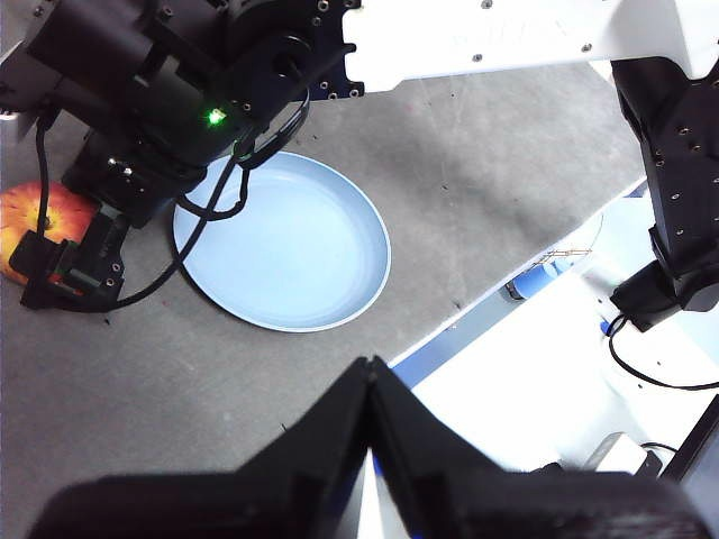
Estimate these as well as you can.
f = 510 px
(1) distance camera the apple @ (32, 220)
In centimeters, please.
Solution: 36.2
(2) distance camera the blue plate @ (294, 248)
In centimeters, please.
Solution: 48.1
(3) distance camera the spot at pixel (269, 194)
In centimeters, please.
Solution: 50.2
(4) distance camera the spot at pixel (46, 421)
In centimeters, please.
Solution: 34.4
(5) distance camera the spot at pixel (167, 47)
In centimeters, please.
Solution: 26.2
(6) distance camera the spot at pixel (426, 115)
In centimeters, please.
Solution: 66.6
